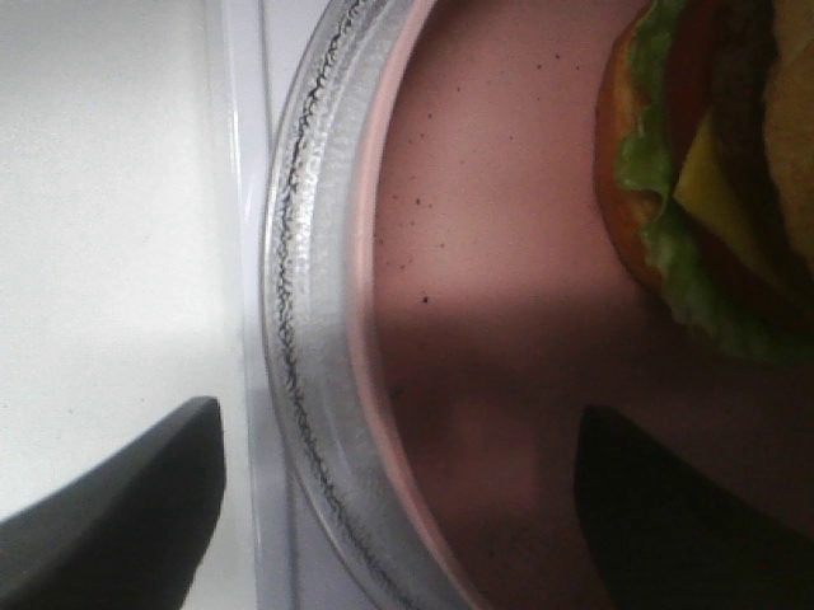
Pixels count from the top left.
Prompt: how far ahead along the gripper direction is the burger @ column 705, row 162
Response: 6.2 cm

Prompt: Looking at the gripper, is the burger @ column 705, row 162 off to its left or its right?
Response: right

